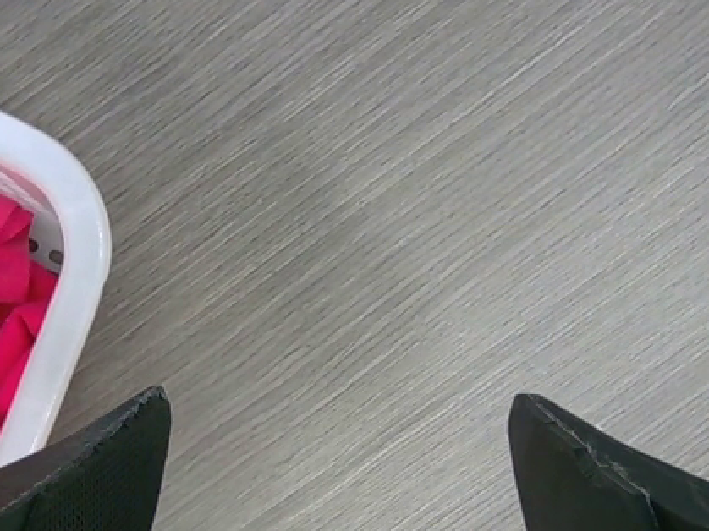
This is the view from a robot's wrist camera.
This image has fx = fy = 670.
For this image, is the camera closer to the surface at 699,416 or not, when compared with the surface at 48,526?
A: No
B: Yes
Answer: A
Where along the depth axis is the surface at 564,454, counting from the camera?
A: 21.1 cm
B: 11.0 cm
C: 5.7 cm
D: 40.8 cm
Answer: B
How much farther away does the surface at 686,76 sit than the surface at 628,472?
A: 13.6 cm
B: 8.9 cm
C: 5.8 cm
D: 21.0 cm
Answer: D
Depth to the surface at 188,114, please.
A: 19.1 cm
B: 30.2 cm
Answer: B
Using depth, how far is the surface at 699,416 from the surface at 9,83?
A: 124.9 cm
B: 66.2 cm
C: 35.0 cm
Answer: C
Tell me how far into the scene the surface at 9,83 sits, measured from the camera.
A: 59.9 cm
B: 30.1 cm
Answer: B
